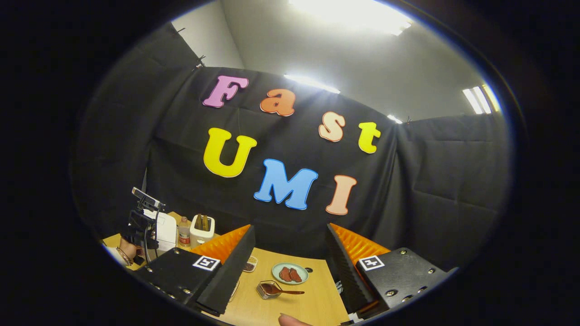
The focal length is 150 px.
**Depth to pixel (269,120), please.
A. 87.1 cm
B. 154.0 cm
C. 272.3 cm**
A.

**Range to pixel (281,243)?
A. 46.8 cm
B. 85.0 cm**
B.

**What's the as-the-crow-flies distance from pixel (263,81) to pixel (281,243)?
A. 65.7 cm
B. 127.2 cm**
B.

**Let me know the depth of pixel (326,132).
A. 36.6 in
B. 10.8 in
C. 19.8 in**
A.

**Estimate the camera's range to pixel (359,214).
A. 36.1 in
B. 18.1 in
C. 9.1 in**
A.

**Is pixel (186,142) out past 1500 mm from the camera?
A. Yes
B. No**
B.

